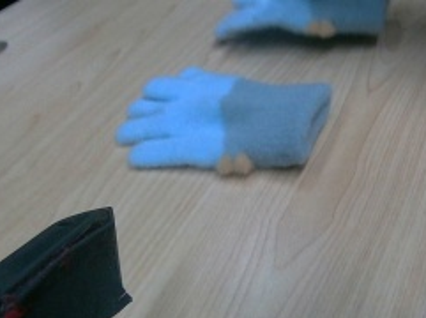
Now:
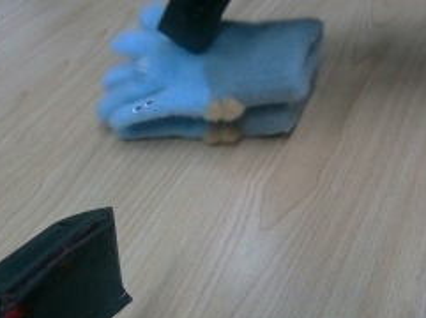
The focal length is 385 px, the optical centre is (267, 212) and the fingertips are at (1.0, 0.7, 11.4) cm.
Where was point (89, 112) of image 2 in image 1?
[101, 136]
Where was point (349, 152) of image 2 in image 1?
[364, 187]
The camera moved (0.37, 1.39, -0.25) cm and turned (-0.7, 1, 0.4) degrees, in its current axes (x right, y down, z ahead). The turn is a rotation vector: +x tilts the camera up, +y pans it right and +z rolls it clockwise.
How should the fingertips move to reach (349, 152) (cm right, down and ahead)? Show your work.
Same point in image 1: (364, 187)
Lens distortion: small
With the camera's turn undone = (364, 187) rotated by (0.7, -1, -0.4) degrees = (357, 182)
Parallax in y = 182 - 152 = 30 px
Pixels from centre = 182 - 212 = -30 px
Depth = (focal length × move down - pixels from centre × move ahead) / parallax = (385 × 1.39 - (-30) × (-0.25)) / 30 = (535.15 - 7.5) / 30 = 527.65 / 30 = 17.6 cm
Right of the camera = (x - centre x) × depth / focal length = (349 - 267) × 17.6 / 385 = 3.7 cm
Down from the camera = (y - centre y) × depth / focal length = (152 - 212) × 17.6 / 385 = -2.7 cm
From the fingertips = (right, down, depth) - fingertips = (3.7, -2.7, 17.6) - (1.0, 0.7, 11.4) = (2.7, -3.4, 6.2) cm
Between the fingers? no
